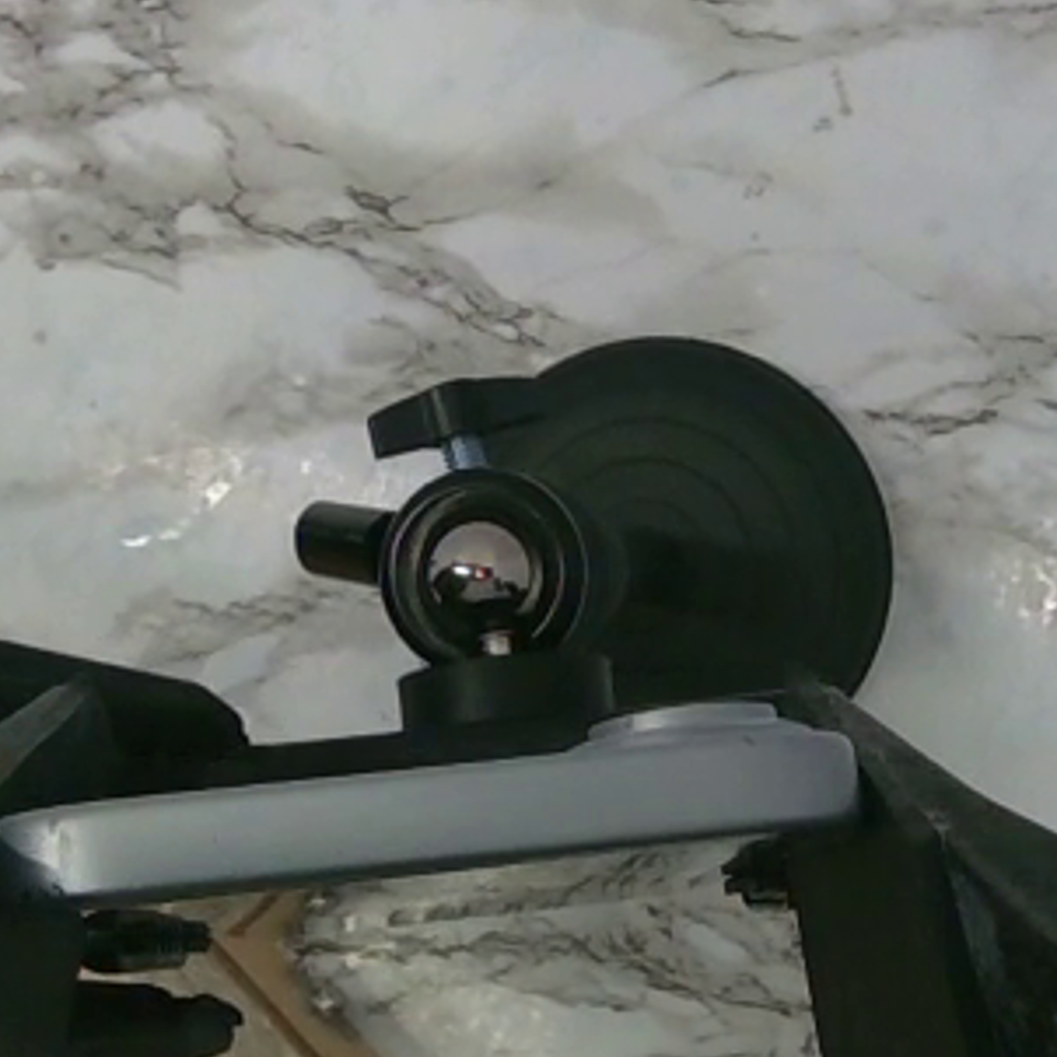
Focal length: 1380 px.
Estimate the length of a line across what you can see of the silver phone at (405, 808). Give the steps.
Physical span: about 7.1 cm
Edges: (0, 855), (855, 756)
Span in pixels = sqrt((855 - 0)^2 + (855 - 756)^2) = 861 px
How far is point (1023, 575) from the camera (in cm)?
32.3
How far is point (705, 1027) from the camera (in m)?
0.340
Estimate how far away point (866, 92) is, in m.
0.338
